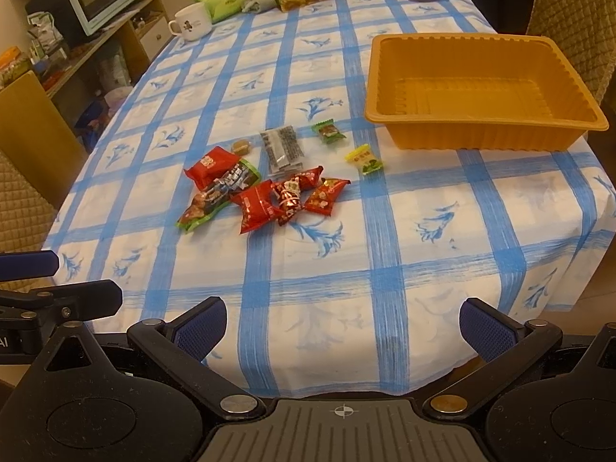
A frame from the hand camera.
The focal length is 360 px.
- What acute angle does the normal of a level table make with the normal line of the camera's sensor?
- 38 deg
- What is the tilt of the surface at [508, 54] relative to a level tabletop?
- 76 deg
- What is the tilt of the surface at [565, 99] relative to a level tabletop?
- 75 deg
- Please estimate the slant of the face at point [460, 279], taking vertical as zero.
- 90 deg
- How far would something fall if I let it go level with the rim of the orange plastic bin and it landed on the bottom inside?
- 0.06 m
